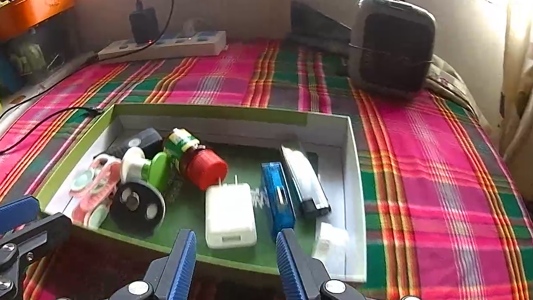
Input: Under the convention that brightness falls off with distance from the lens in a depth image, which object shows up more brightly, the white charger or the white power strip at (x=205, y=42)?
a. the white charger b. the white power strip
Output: a
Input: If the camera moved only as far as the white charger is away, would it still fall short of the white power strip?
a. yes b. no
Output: a
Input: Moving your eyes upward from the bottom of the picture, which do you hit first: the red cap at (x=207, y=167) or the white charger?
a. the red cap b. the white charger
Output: b
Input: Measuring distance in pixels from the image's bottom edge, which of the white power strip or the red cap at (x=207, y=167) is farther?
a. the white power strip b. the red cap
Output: a
